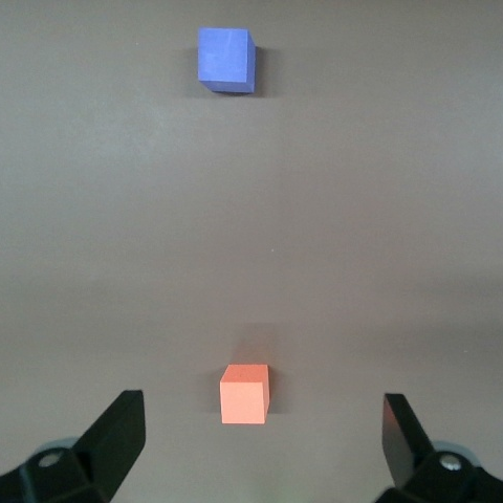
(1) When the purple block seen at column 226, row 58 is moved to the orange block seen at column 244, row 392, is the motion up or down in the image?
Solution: Down
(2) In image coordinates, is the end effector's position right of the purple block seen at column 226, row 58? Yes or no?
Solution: Yes
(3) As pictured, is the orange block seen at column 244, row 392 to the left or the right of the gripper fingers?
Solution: Left
